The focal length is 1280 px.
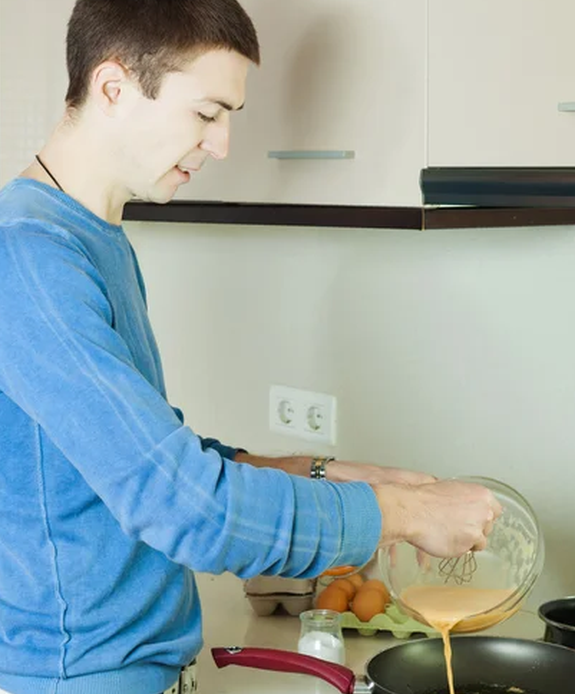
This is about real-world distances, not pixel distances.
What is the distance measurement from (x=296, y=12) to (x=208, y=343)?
0.85m

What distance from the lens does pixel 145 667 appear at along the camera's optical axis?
1.44 metres

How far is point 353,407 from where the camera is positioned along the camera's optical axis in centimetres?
224

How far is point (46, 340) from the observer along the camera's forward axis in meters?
1.23

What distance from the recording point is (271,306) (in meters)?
2.37

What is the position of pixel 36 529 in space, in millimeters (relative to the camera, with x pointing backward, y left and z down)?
(-1364, 268, 195)

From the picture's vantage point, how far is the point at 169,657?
1.46m

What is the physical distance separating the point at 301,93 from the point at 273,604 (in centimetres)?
77

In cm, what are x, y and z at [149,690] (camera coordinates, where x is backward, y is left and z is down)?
(-144, 15, 38)

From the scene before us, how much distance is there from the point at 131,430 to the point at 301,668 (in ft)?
1.98

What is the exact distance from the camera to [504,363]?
6.60ft

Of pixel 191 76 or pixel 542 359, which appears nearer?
pixel 191 76

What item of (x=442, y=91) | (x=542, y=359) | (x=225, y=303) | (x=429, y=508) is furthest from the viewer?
(x=225, y=303)

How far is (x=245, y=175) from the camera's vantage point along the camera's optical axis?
1.94m

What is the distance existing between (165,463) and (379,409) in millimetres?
1011

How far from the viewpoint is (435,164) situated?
64.8 inches

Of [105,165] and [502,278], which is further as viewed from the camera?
[502,278]

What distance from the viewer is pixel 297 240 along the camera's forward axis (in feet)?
7.58

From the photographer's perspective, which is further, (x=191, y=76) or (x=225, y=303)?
(x=225, y=303)

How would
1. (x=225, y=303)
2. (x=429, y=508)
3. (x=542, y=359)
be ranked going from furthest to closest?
(x=225, y=303)
(x=542, y=359)
(x=429, y=508)

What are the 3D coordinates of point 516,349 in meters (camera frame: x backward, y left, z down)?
(-1.99, -0.36, 0.00)

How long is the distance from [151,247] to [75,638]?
1.30m

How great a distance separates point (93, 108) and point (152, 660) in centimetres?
62
